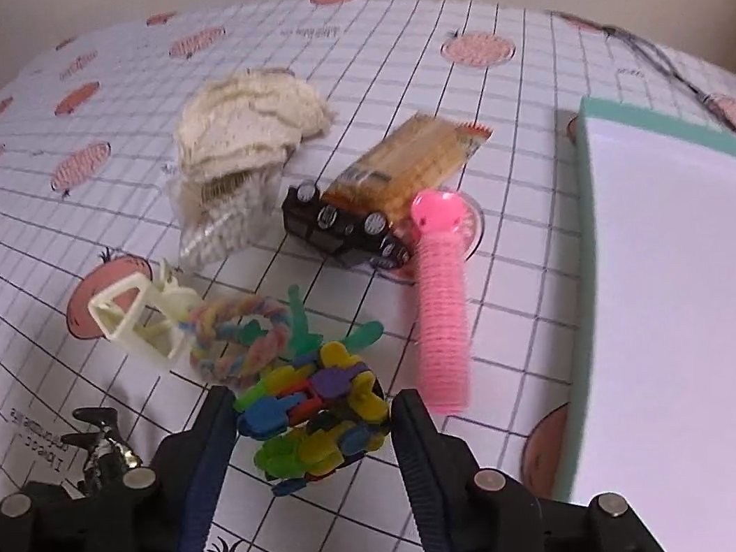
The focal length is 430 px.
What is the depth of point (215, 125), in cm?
22.4
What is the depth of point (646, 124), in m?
0.204
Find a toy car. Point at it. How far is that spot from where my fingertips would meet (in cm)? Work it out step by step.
Where the fingertips would meet: pixel (312, 403), depth ~ 12.9 cm
Toy car: pixel (337, 232), depth ~ 20.6 cm
Ahead = object depth - fingertip depth = 20.6 - 12.9 = 7.7 cm
Right of the fingertips ~ 1.3 cm
Down from the fingertips ~ -6.2 cm
Distance = sqrt(ahead**2 + right**2 + down**2) = sqrt(7.7**2 + 1.3**2 + (-6.2)**2) = 10.0 cm
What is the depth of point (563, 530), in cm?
6.2
